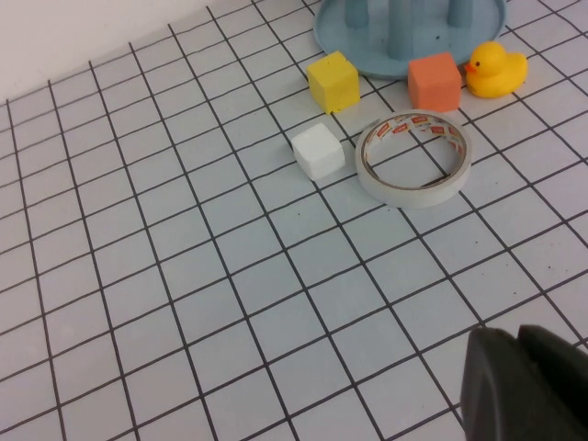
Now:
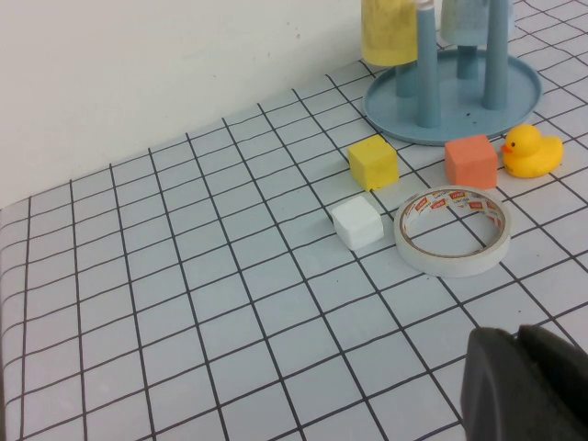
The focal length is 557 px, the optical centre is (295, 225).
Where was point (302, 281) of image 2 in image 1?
[263, 215]
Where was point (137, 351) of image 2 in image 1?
[98, 292]
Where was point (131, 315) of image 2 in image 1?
[89, 254]
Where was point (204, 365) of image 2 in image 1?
[168, 305]
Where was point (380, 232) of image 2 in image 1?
[342, 162]
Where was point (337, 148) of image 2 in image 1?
[295, 63]
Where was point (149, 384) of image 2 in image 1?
[114, 326]
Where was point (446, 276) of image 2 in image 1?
[406, 207]
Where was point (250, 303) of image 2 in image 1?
[211, 239]
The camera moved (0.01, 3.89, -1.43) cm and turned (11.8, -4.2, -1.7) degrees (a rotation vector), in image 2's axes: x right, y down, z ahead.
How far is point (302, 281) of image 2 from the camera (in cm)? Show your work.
Match in image 1: (263, 215)
Lens distortion: small
With the camera's turn undone = (263, 215) rotated by (-11.8, 4.2, 1.7) degrees = (302, 331)
Parallax in y = 331 - 281 = 50 px
Pixels from centre = 331 - 225 = 106 px
Depth = (focal length · move down - pixels from centre · move ahead) / parallax = (557 · 3.89 - 106 · (-1.43)) / 50 = (2166.73 - (-151.58)) / 50 = 2318.31 / 50 = 46.4 cm
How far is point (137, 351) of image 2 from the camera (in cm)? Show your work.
Match in image 1: (98, 292)
Lens distortion: small
With the camera's turn undone = (98, 292) rotated by (-11.8, 4.2, 1.7) degrees = (131, 404)
Parallax in y = 404 - 351 = 53 px
Pixels from centre = 404 - 225 = 179 px
Depth = (focal length · move down - pixels from centre · move ahead) / parallax = (557 · 3.89 - 179 · (-1.43)) / 53 = (2166.73 - (-255.97)) / 53 = 2422.7 / 53 = 45.7 cm
